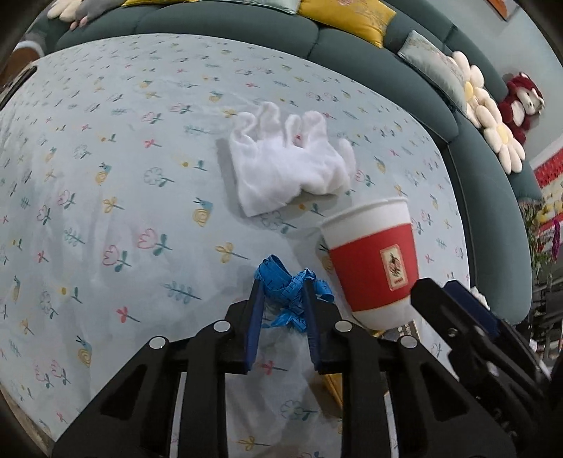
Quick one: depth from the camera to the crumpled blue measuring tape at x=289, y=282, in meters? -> Approximately 0.12 meters.
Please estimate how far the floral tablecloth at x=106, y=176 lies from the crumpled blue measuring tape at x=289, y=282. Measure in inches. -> About 6 inches.
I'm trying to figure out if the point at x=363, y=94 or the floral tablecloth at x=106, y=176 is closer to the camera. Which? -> The floral tablecloth at x=106, y=176 is closer.
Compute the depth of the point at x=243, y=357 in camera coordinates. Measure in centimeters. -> It's roughly 7 centimeters from the lens.
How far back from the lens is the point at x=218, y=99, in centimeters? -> Estimated at 19 centimeters.
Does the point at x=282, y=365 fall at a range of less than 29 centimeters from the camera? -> yes
